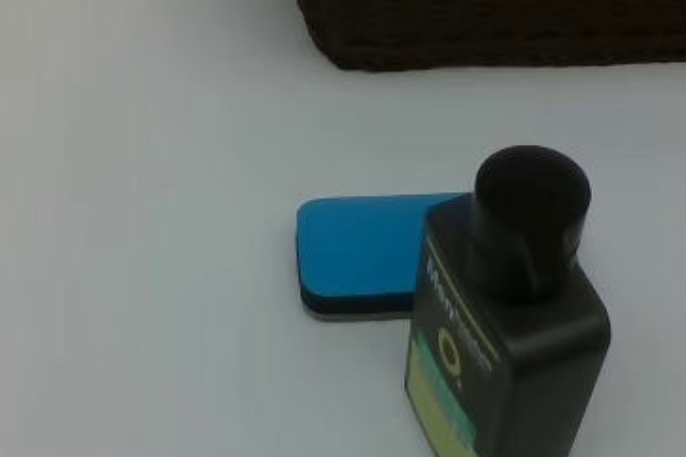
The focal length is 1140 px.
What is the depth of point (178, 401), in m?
0.421
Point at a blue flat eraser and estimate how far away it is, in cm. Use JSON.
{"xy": [356, 248], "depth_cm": 44.6}
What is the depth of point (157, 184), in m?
0.480
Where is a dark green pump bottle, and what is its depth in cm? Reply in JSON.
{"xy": [507, 355], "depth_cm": 32.3}
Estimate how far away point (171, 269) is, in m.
0.455
